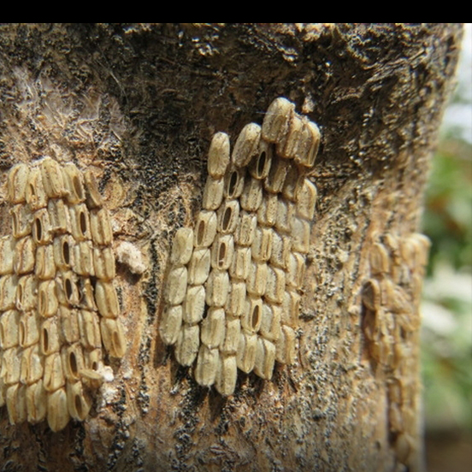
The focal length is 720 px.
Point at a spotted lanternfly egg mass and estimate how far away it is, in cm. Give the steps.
Pixel: (244, 251)
Opposite edges: (211, 385), (283, 97)
Span in pixels = sqrt((283 - 211)^2 + (385 - 97)^2) = 297 px
Real span ≈ 1.9 cm
Depth = focal length * real span / span in pixels = 720 * 1.9 / 297 = 4.6 cm
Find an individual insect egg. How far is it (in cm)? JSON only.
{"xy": [308, 144], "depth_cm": 4.5}
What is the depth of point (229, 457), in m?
0.047
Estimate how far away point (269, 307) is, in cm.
4.7
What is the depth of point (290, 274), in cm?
4.7
